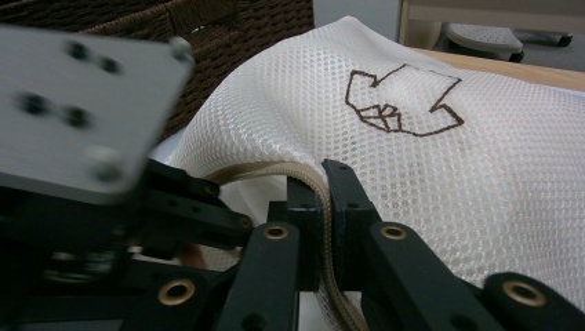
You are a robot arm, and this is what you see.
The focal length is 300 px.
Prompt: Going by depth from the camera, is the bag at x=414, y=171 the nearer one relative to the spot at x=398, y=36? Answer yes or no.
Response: yes

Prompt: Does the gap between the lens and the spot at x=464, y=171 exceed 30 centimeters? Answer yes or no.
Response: no

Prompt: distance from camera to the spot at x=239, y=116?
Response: 12.5 centimeters

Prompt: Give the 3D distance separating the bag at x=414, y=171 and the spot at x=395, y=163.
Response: 0.9 centimeters

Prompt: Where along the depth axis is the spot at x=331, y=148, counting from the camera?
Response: 14.6 centimeters

